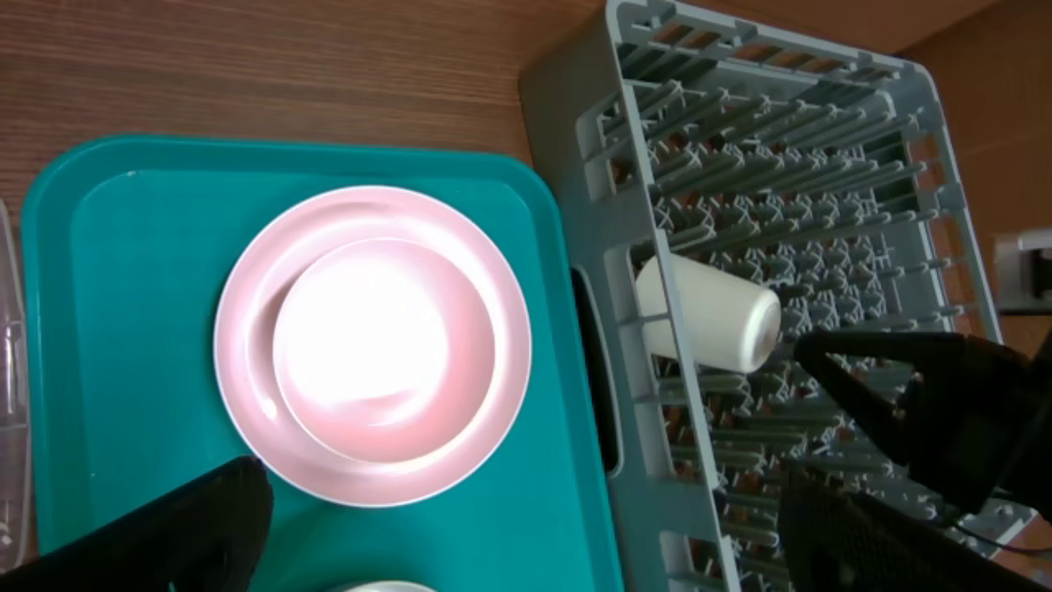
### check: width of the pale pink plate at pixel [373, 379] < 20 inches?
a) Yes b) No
a) Yes

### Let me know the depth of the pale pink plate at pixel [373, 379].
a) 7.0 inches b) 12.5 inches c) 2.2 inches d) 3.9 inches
b) 12.5 inches

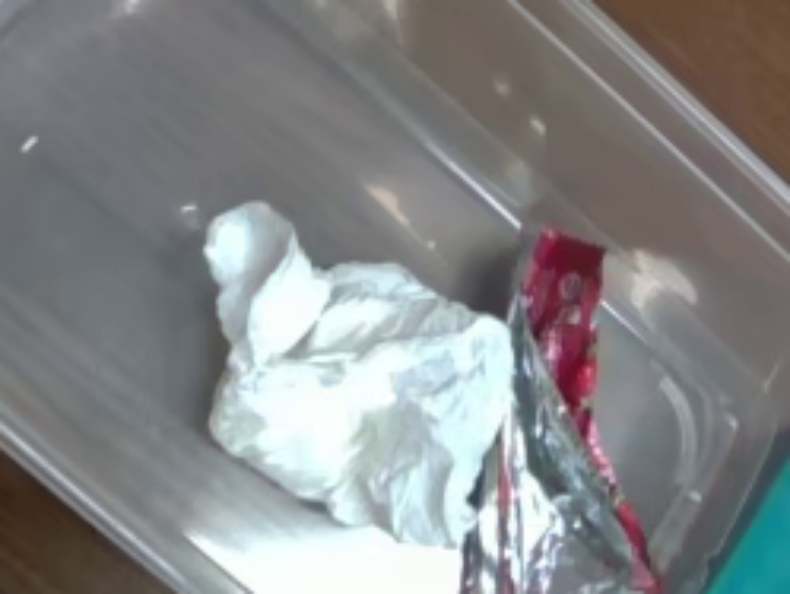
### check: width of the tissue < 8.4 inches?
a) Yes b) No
a) Yes

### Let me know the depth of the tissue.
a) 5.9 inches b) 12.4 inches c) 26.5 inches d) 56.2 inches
b) 12.4 inches

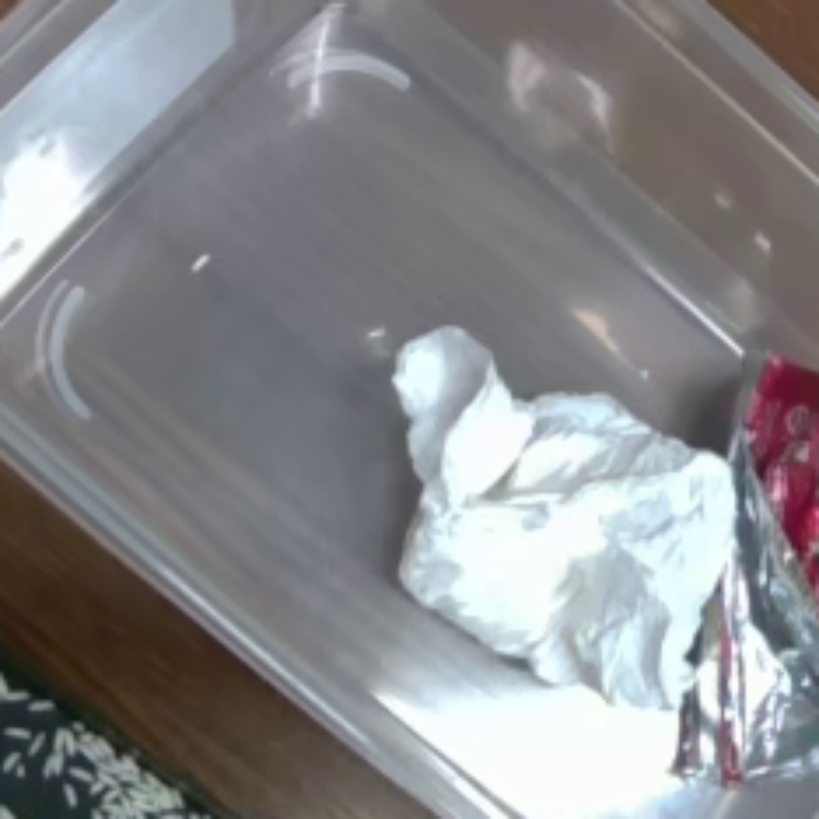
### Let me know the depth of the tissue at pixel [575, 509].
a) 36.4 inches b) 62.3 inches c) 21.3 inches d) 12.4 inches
d) 12.4 inches

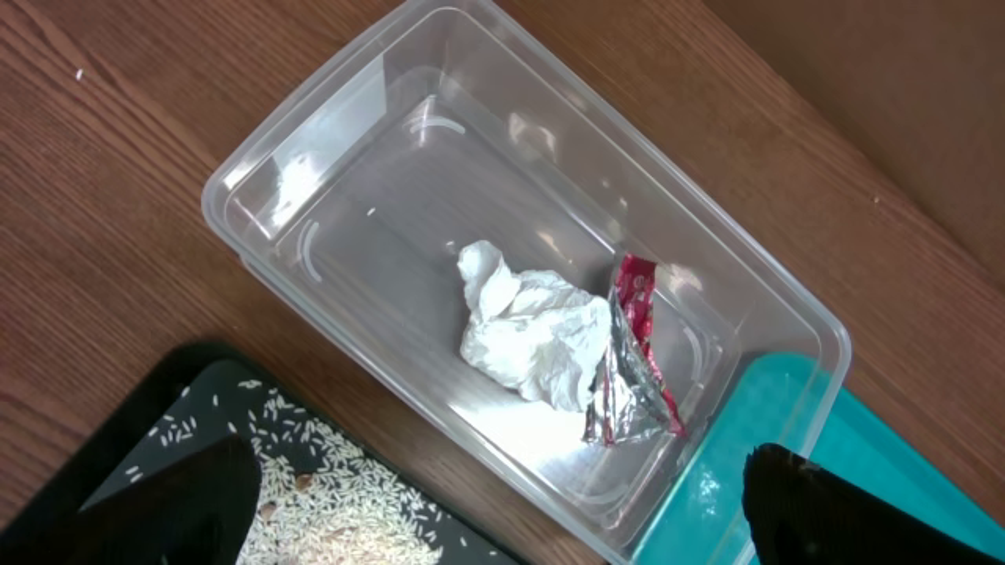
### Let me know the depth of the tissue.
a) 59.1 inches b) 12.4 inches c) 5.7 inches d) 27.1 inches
b) 12.4 inches

